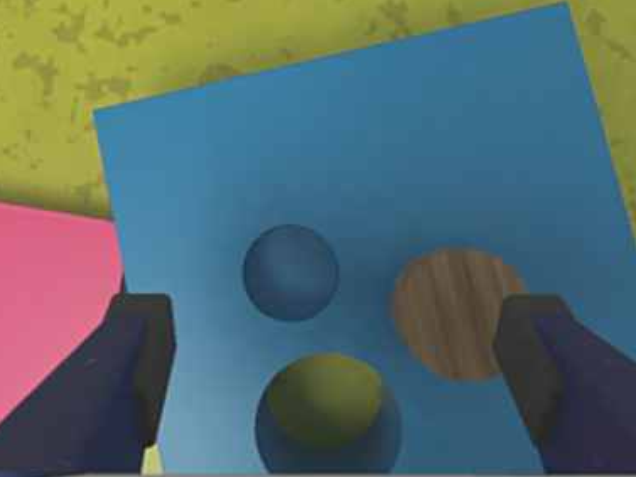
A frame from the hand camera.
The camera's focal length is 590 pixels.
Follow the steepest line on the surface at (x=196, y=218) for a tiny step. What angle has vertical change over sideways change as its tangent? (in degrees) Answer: 0
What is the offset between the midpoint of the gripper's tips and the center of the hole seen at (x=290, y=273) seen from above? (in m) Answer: 0.012
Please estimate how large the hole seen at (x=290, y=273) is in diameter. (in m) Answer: 0.025
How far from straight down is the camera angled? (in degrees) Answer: 1
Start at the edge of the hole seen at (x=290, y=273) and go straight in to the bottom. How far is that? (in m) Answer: 0.011
